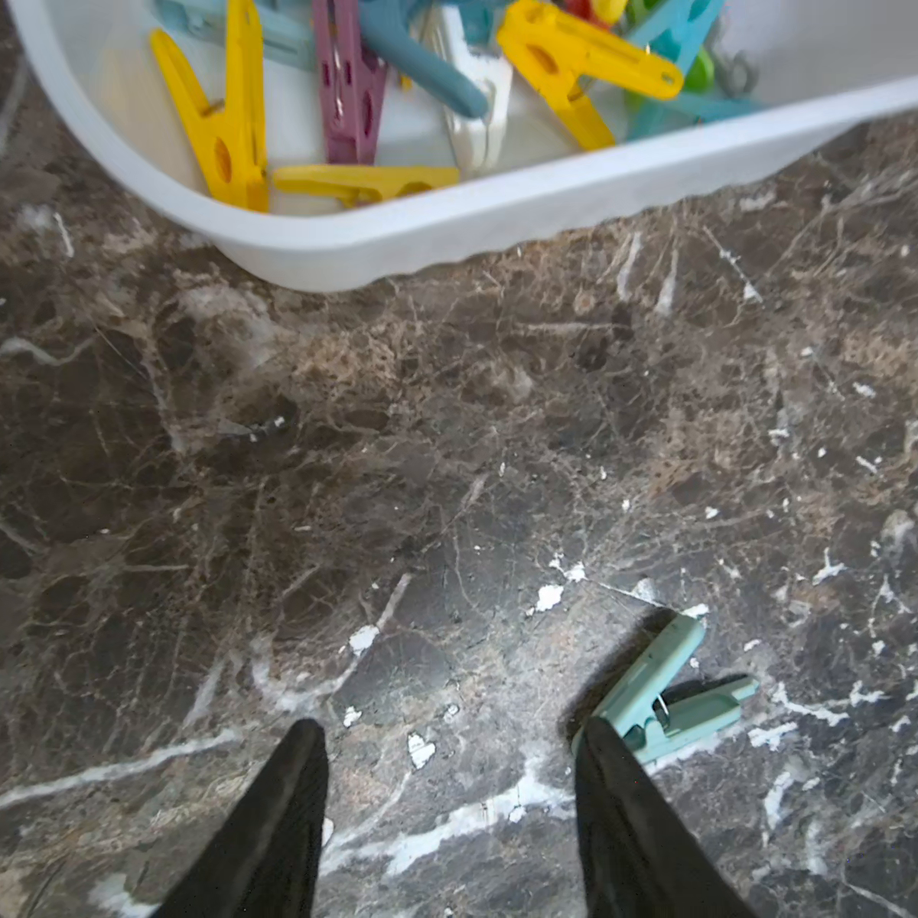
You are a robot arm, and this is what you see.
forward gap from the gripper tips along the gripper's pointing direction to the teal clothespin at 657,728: 2.0 inches
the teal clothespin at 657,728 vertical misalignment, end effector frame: Down by 2.4 inches
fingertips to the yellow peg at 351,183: 5.5 inches
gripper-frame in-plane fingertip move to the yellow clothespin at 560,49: Right by 1.3 inches, up by 4.7 inches
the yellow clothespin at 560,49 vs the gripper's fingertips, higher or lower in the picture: Higher
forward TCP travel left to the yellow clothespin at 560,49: 4.8 inches
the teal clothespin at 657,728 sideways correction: Right by 2.7 inches
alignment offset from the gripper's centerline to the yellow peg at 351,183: Left by 1.1 inches, up by 3.4 inches
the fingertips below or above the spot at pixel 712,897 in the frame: Above
